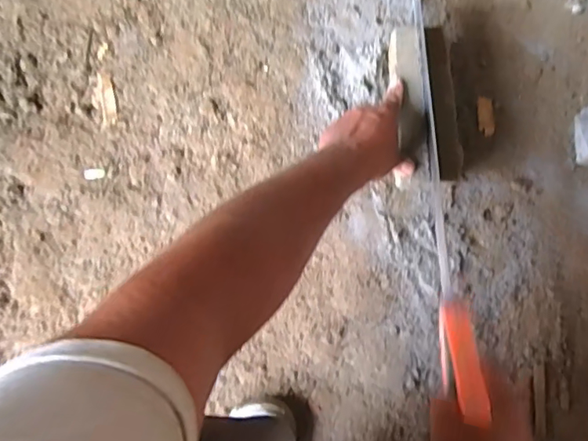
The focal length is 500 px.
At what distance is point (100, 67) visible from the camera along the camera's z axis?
30.03 inches

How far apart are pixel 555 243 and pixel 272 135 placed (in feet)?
1.338

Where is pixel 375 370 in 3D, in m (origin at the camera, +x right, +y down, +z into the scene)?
(0.106, 0.182, 0.644)

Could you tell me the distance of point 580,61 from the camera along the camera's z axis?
63.7 cm

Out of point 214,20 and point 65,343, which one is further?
point 214,20

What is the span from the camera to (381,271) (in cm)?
64.2

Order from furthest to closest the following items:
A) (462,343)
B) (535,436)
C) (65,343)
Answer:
(535,436) → (462,343) → (65,343)

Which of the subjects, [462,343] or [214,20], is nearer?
[462,343]

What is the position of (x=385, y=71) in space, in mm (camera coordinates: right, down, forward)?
(123, -202, 641)

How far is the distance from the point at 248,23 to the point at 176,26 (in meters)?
0.105

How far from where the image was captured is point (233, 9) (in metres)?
0.712

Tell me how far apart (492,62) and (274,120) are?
0.316m

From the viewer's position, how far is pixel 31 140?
2.540ft

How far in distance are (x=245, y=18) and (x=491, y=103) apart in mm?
373

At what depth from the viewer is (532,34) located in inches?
25.38

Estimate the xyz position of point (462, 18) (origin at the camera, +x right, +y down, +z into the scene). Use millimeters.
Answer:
(242, -291, 657)

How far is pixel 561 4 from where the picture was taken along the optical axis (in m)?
0.642

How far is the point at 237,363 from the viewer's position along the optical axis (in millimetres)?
690

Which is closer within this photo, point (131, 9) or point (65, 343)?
point (65, 343)

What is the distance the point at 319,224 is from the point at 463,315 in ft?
0.532

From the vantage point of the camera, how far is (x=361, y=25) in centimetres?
66.4

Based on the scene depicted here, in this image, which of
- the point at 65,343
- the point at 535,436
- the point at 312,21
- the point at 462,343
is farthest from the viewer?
the point at 312,21

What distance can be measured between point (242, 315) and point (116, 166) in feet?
1.579
